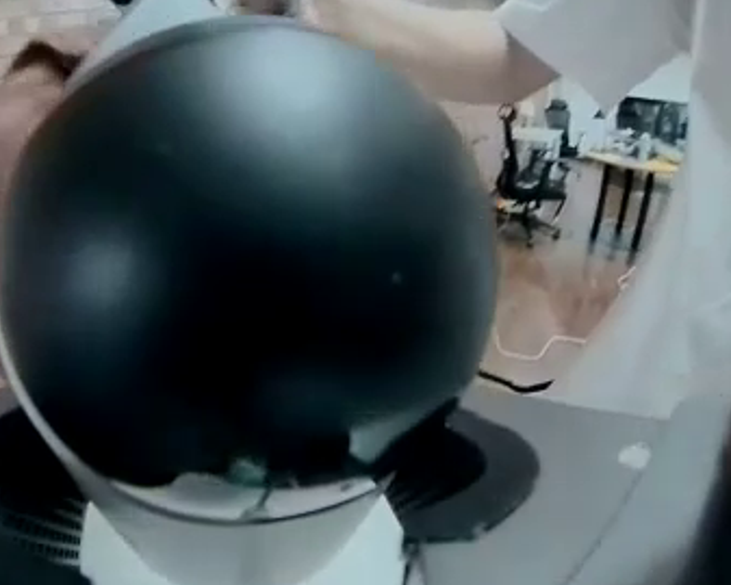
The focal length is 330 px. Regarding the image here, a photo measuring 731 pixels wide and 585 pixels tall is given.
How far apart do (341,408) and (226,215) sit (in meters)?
0.052

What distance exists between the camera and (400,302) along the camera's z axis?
0.259ft

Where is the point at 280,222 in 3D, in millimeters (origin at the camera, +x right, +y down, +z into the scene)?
(-16, -14, 63)

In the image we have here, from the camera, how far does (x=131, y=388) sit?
0.059m

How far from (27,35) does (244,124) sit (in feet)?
3.657

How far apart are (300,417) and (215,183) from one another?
56 millimetres

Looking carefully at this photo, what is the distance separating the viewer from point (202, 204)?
56 mm

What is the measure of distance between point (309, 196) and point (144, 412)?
6.1 cm

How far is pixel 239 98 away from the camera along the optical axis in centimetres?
5.6

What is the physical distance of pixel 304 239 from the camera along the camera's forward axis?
0.065 meters

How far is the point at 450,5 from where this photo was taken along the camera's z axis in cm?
213.5

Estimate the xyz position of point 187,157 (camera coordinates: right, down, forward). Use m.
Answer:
(-0.034, -0.026, 0.054)

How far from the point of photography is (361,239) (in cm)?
7.1

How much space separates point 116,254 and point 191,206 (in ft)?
0.061

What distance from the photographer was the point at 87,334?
0.174 ft

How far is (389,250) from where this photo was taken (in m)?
0.075

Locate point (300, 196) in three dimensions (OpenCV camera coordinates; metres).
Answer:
(-0.012, -0.019, 0.064)
